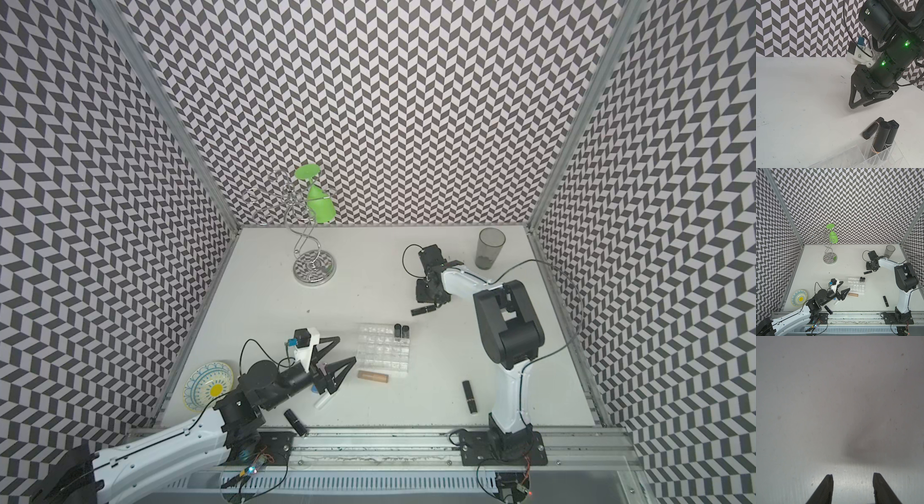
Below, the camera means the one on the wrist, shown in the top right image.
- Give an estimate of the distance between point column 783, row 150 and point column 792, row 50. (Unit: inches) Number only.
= 16.7
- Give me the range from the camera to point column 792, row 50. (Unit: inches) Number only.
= 26.2
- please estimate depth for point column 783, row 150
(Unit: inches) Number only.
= 12.1
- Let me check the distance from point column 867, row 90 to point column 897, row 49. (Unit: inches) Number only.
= 3.9
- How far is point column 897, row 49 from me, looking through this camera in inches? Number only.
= 11.4
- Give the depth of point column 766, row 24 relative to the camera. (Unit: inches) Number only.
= 23.5
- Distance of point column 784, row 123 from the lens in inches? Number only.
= 14.4
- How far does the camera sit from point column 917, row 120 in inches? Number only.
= 17.7
